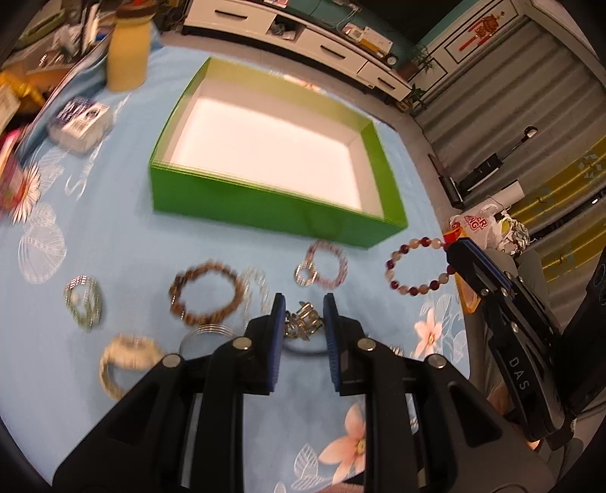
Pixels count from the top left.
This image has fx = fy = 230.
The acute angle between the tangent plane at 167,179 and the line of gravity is 2 degrees.
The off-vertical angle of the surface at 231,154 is 90 degrees.
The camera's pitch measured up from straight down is 37 degrees.
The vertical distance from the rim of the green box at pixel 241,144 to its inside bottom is 7.0 cm.
